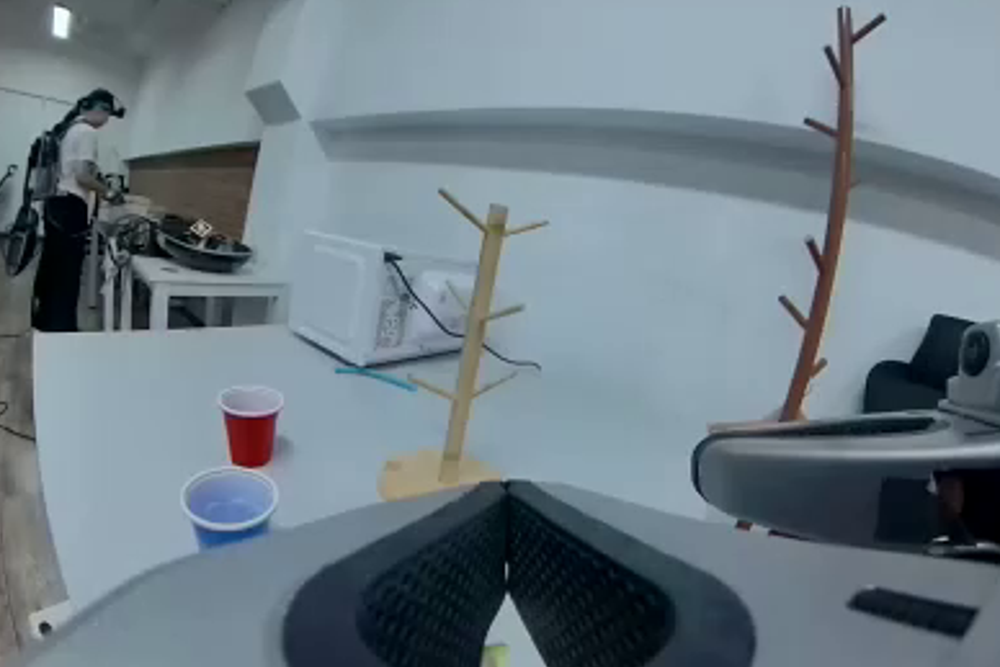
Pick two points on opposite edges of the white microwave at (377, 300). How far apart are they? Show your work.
True span: about 23.6 cm
Edge pixels: (364, 365), (388, 249)
Span in pixels = sqrt((388 - 364)^2 + (365 - 249)^2) = 118 px
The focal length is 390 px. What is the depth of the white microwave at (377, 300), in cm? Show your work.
Depth = focal length * true span / span in pixels = 390 * 23.6 / 118 = 78.0 cm
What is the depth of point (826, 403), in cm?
78.9
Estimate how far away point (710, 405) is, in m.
0.934
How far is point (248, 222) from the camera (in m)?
1.855
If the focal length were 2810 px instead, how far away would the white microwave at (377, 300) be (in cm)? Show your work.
Depth = focal length * true span / span in pixels = 2810 * 23.6 / 118 = 562.0 cm
